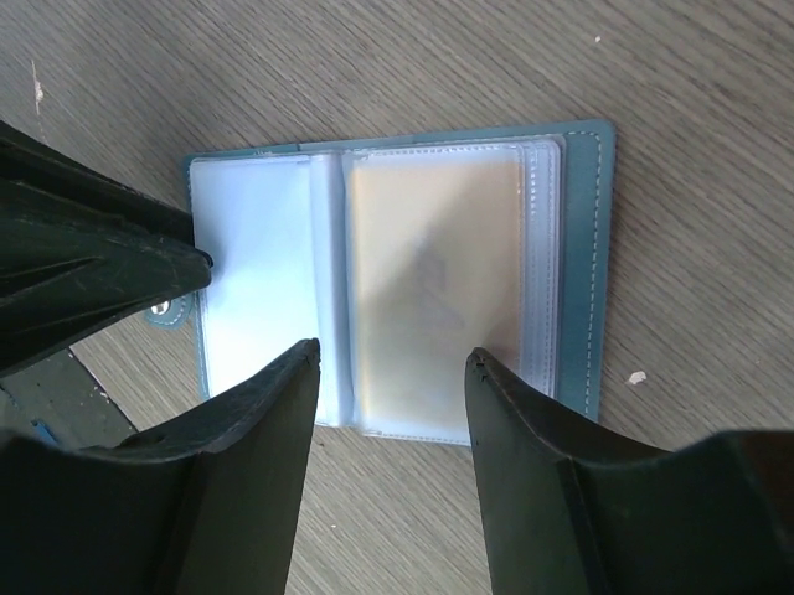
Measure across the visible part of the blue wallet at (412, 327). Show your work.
True size ≈ 10.2 cm
Endpoints: (397, 137), (421, 439)
Size in the image = √((421 - 397)² + (439 - 137)²) = 303 px
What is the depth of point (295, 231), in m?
0.164
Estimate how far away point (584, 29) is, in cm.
13.0
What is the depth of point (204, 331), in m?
0.197
